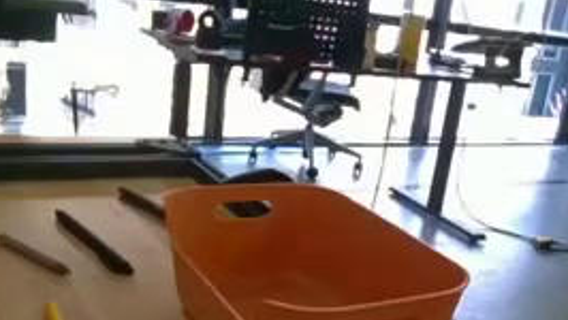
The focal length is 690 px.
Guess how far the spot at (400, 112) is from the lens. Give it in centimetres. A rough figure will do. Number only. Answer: 457
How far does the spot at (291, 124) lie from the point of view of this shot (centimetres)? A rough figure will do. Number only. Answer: 443
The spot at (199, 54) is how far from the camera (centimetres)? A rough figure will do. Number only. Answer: 267
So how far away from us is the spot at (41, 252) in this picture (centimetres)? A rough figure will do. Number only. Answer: 56
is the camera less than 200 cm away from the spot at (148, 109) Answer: No
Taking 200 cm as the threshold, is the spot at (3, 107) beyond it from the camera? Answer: Yes
